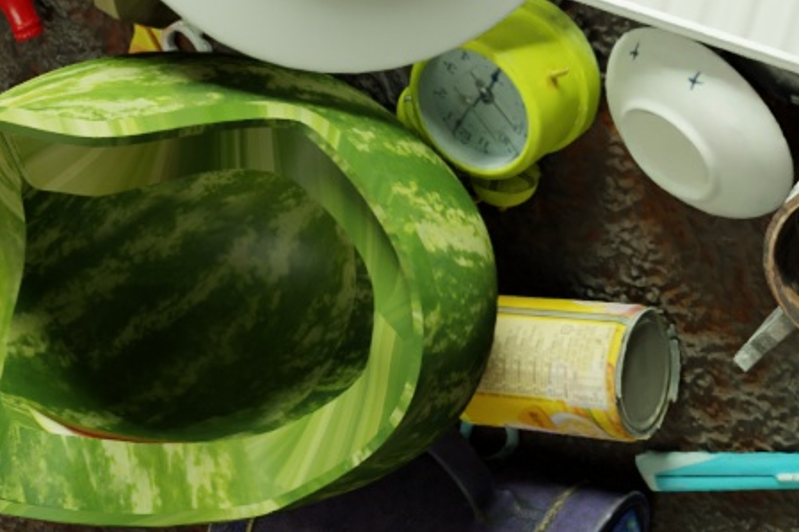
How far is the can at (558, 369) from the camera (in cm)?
81.6
